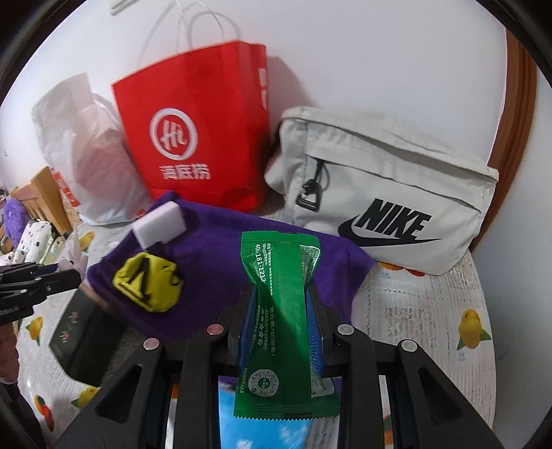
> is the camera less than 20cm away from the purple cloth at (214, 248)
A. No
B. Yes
A
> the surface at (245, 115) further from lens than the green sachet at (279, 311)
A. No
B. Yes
B
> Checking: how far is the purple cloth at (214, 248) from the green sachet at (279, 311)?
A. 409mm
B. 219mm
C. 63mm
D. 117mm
B
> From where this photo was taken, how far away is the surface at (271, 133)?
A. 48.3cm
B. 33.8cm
B
